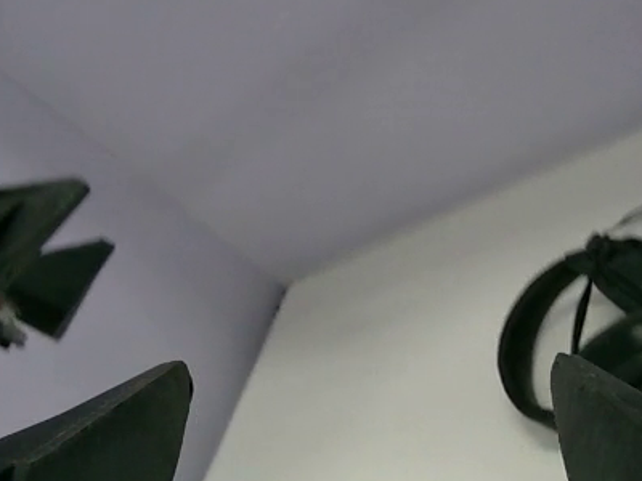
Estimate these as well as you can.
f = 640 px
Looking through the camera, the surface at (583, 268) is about 20.3in away.
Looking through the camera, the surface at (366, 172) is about 34.4in away.
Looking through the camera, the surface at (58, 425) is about 4.2in away.
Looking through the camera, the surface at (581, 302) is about 21.2in away.
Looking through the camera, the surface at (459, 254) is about 29.9in away.
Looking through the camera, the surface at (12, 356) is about 33.1in away.
